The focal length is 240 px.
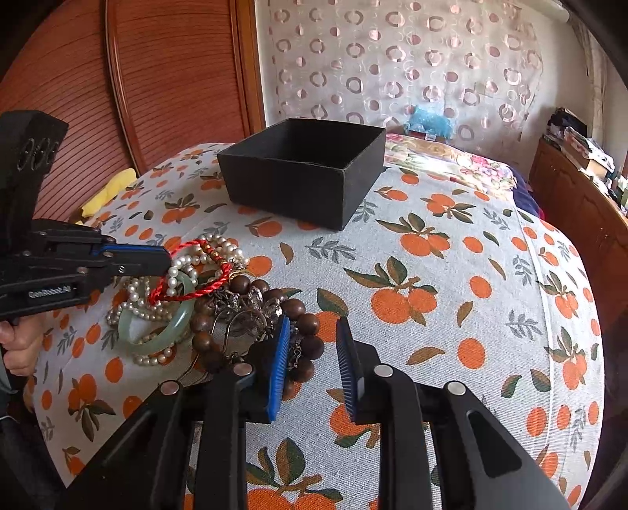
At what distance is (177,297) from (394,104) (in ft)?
6.84

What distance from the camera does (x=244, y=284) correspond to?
0.480ft

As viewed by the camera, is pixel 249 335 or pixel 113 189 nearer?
pixel 249 335

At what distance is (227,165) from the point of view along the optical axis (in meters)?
0.20

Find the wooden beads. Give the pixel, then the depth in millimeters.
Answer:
(298,310), 135 millimeters

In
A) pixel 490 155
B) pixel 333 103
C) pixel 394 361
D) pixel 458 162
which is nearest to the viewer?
pixel 394 361

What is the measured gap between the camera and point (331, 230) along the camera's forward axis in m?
0.20

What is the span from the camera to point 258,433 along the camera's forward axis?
9.9 centimetres

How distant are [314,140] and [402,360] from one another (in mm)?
257

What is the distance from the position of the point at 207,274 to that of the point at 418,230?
0.582 ft

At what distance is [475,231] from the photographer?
7.60 inches

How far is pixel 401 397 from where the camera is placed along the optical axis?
0.06 meters

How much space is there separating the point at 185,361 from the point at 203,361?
0.069 ft

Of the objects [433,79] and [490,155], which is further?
[490,155]

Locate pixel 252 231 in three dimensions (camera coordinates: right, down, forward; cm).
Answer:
(-5.2, -2.9, 20.5)

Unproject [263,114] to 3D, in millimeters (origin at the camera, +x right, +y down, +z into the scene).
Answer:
(-478, -1469, 2010)

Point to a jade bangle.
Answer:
[165, 334]

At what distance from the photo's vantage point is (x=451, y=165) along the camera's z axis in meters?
0.95

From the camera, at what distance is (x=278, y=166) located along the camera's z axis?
0.578 feet
